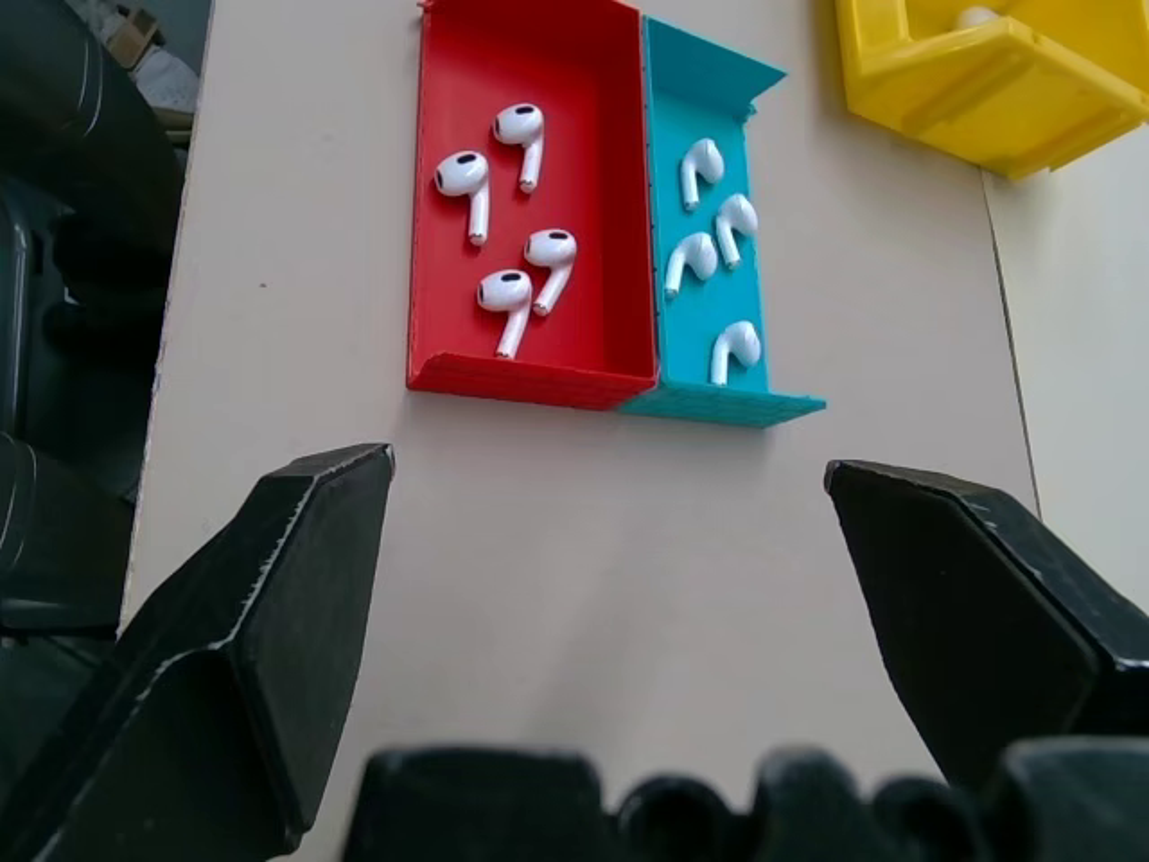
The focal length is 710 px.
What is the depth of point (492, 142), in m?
0.256
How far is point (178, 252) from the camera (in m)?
0.206
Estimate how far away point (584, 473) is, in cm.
24.5
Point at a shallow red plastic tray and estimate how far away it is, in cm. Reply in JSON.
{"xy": [568, 58], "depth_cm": 27.6}
